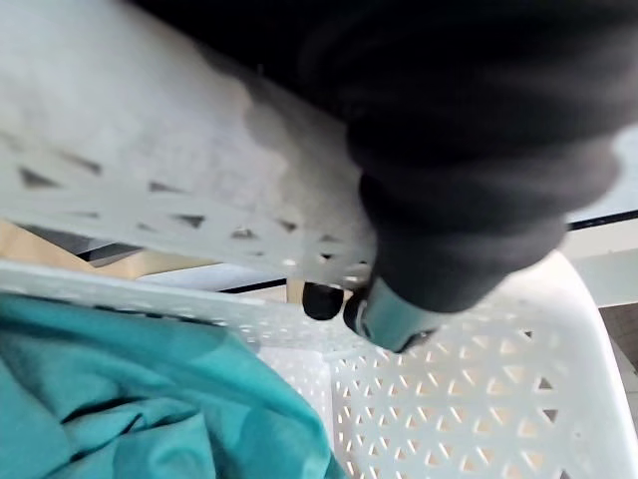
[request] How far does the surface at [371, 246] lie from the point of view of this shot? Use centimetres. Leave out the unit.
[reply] 7.5
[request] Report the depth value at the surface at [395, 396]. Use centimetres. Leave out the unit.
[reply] 17.4
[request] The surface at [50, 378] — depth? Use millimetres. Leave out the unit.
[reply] 124
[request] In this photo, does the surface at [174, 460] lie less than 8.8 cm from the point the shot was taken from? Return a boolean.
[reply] false
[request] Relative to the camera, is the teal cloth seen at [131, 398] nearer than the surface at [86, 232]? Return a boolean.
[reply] false
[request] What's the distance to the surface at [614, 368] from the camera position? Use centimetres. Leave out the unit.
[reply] 10.1
